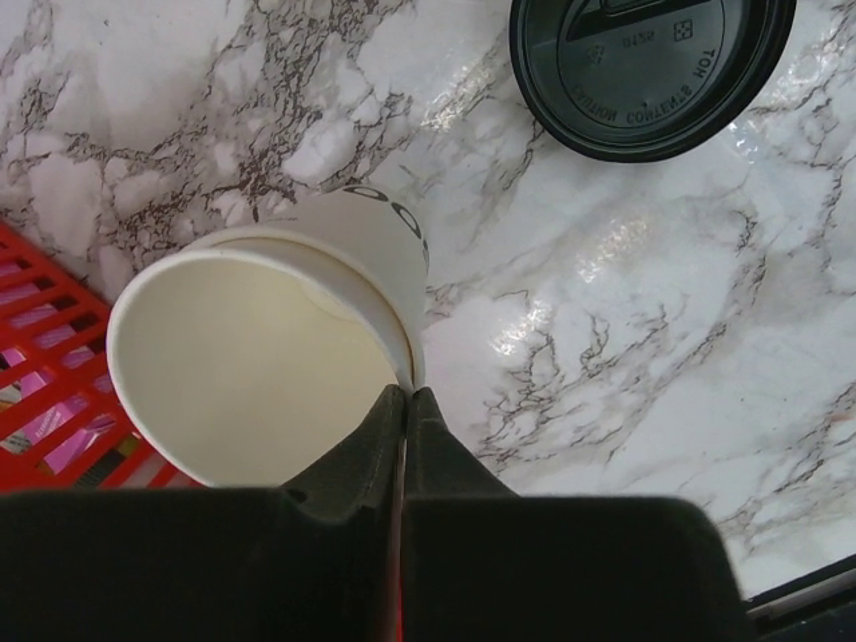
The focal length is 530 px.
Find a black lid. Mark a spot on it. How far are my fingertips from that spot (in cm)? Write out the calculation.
Where the fingertips would meet: pixel (409, 393), depth ≈ 14.9 cm
Black lid: pixel (631, 80), depth ≈ 19.8 cm
Ahead = object depth - fingertip depth = 19.8 - 14.9 = 4.9 cm
Right of the fingertips ≈ 8.3 cm
Down from the fingertips ≈ -11.3 cm
Total distance = √(ahead² + right² + down²) = √(4.9² + 8.3² + (-11.3)²) = 14.9 cm
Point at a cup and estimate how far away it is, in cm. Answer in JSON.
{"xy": [260, 340], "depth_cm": 18.8}
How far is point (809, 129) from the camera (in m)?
0.21
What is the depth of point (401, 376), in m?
0.14
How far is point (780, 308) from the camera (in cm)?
24.3
